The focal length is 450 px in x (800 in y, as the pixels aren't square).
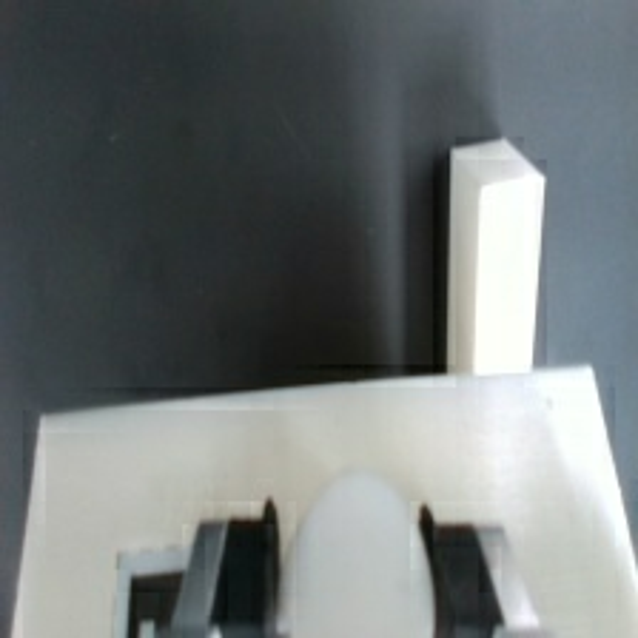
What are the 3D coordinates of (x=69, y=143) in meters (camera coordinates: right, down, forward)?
(-0.092, -0.035, 0.163)

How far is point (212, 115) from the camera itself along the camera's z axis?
0.537 feet

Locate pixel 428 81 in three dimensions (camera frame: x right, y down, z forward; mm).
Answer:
(39, -48, 166)

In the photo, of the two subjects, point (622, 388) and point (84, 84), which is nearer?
point (84, 84)

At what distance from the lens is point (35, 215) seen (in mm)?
168

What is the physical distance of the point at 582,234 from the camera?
7.29 inches

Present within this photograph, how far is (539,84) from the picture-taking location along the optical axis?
0.554 feet

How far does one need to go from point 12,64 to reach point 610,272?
234mm

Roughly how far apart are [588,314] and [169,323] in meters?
0.176

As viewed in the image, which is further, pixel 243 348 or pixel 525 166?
pixel 243 348

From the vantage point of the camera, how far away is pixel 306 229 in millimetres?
176

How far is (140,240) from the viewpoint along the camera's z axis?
17.3 cm

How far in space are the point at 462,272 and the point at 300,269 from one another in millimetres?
62

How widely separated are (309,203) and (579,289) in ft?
0.382

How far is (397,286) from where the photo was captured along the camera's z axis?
0.606 ft

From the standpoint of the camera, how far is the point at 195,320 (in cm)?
18.2

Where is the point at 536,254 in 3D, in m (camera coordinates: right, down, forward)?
(0.072, -0.011, 0.152)

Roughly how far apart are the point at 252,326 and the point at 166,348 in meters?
0.035

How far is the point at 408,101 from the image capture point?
167mm

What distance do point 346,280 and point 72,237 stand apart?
10.5 centimetres

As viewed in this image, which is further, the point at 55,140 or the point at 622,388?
the point at 622,388
